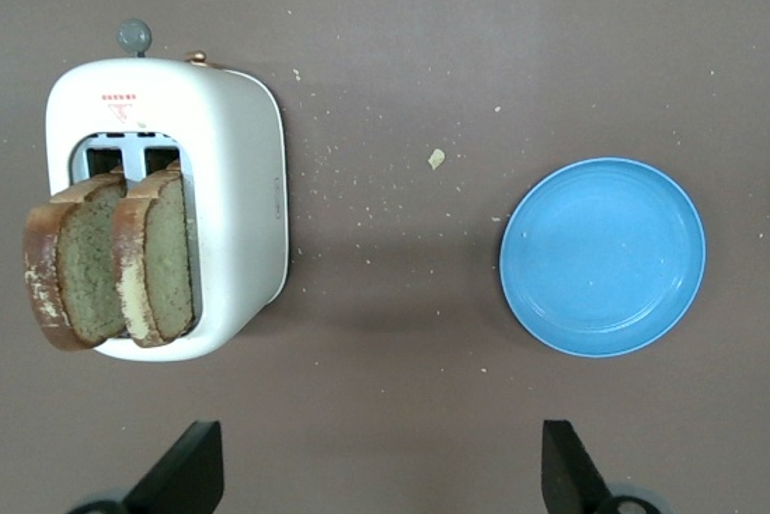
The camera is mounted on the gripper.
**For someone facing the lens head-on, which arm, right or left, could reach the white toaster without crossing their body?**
Right

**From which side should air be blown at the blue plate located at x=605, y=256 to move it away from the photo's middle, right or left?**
Left

